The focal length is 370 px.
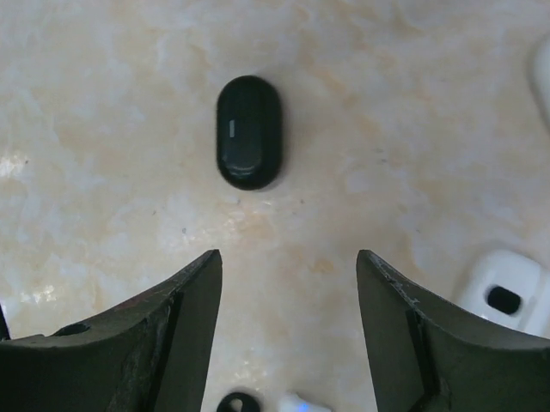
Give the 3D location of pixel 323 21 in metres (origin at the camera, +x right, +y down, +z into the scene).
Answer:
(0.031, -0.116, 0.231)

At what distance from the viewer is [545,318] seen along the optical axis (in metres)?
0.184

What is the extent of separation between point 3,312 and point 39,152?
0.108 meters

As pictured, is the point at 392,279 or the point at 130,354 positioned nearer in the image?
the point at 130,354

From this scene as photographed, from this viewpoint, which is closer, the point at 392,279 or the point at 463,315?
the point at 463,315

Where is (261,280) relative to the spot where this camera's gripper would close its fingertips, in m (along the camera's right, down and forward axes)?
(-0.014, 0.024, 0.080)

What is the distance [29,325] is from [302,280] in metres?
0.181

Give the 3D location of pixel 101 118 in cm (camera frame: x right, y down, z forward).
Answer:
(-11.2, -5.7, 24.9)

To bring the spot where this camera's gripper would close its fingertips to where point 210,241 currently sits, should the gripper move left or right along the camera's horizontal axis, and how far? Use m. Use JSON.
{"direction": "left", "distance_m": 0.045}

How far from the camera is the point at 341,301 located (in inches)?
8.70

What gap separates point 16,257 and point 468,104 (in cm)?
30.4

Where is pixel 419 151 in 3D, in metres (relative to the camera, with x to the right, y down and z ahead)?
(0.087, -0.033, 0.218)

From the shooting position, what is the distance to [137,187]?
0.799 feet

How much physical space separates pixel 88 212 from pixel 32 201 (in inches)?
1.61

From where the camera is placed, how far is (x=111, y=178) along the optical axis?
9.70 inches

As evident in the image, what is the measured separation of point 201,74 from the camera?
0.241 meters

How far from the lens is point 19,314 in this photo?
0.251 m

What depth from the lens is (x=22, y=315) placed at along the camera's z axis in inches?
9.87

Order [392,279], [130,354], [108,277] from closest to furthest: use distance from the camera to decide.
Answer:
[130,354]
[392,279]
[108,277]

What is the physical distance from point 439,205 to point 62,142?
0.801 feet

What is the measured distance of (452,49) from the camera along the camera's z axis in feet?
0.716

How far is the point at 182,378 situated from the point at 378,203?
158mm

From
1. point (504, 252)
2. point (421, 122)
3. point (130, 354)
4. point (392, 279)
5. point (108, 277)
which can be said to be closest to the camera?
point (130, 354)

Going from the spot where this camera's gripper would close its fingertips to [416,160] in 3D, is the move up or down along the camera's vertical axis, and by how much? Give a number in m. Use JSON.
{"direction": "up", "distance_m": 0.049}

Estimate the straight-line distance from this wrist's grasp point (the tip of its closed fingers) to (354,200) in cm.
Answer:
8.9

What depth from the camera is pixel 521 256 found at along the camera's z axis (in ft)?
0.633

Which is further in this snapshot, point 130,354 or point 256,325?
point 256,325
